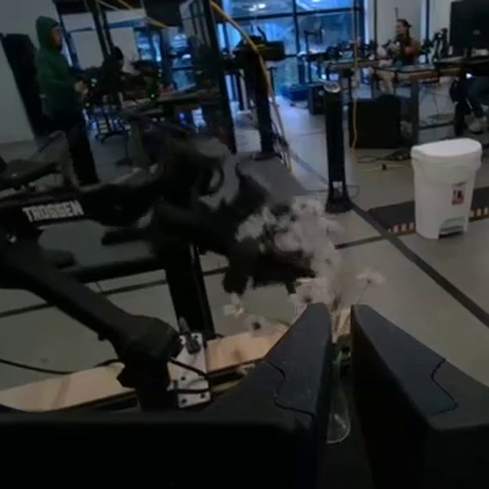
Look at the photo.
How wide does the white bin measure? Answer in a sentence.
The true width of the white bin is 37cm.

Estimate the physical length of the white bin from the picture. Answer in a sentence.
The true length of the white bin, not its pixel size, is 64cm.

